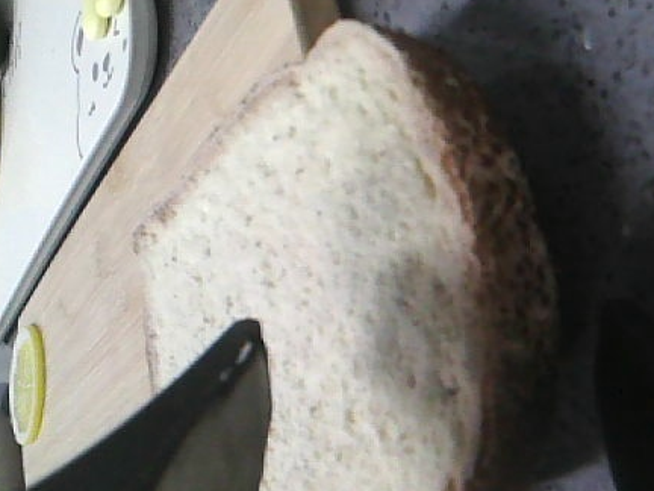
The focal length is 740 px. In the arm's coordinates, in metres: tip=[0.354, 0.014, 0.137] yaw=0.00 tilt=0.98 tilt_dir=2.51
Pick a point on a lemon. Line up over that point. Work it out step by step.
Lemon: pixel (26, 391)
Spot straight below the gripper: (453, 366)
Error right in the image ≈ -0.330 m
Error up in the image ≈ -0.036 m
Image right, in the arm's axes = (cos(yaw), sin(yaw)) = (cos(0.00), sin(0.00)) = (1.000, 0.000)
Image up, in the arm's axes = (-sin(yaw), cos(yaw)) = (0.000, 1.000)
Move = error right × image right + error up × image up = -0.330 × (1.000, 0.000) + (-0.036) × (0.000, 1.000) = (-0.330, -0.036) m
Goal = tip + move = (0.354, 0.014) + (-0.330, -0.036) = (0.024, -0.022) m
Length of the move = √((-0.330)² + (-0.036)²) = 0.332 m
Lined up before moving (within 0.02 m)? 0.332 ≥ 0.02, so no
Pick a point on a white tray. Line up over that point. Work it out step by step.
White tray: pixel (67, 103)
Spot straight below the gripper: (453, 366)
Error right in the image ≈ -0.355 m
Error up in the image ≈ 0.117 m
Image right, in the arm's axes = (cos(yaw), sin(yaw)) = (cos(0.00), sin(0.00)) = (1.000, 0.000)
Image up, in the arm's axes = (-sin(yaw), cos(yaw)) = (0.000, 1.000)
Move = error right × image right + error up × image up = -0.355 × (1.000, 0.000) + 0.117 × (0.000, 1.000) = (-0.355, 0.117) m
Goal = tip + move = (0.354, 0.014) + (-0.355, 0.117) = (-0.001, 0.131) m
Length of the move = √((-0.355)² + 0.117²) = 0.374 m
Lined up before moving (within 0.02 m)? 0.374 ≥ 0.02, so no
